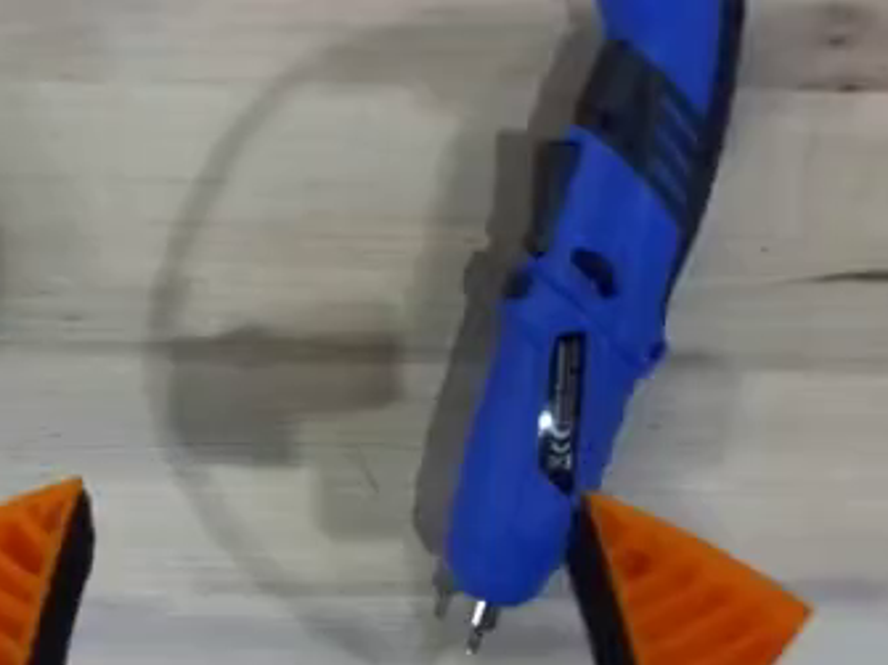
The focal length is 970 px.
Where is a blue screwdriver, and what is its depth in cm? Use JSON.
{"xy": [626, 170], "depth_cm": 28.4}
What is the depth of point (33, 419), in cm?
35.0
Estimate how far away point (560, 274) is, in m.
0.29
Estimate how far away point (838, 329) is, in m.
0.33
